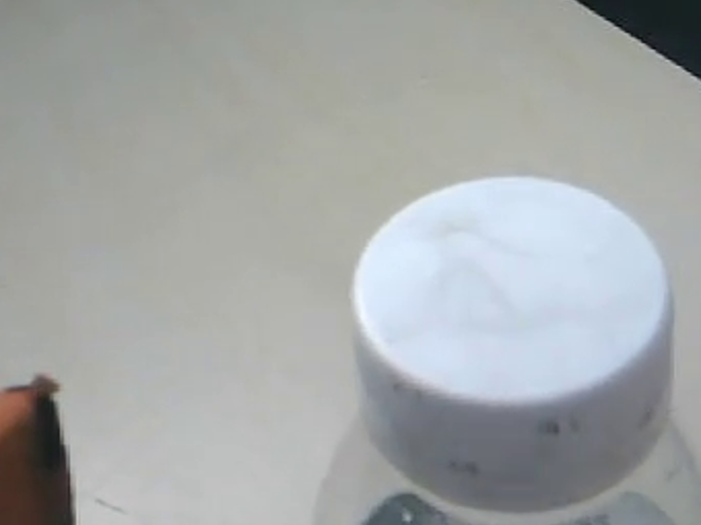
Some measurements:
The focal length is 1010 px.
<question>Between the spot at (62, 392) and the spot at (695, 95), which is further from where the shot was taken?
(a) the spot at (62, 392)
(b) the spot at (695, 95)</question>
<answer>b</answer>
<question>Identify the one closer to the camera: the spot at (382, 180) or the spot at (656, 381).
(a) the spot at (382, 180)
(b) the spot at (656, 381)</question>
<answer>b</answer>
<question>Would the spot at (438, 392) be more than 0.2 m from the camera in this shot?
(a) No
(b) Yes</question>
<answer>a</answer>
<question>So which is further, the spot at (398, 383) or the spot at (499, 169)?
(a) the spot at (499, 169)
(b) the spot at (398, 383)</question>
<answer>a</answer>
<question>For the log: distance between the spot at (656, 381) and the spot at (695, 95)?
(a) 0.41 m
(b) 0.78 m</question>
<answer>a</answer>
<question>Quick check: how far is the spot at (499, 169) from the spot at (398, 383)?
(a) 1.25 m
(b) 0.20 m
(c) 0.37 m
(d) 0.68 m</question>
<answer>c</answer>
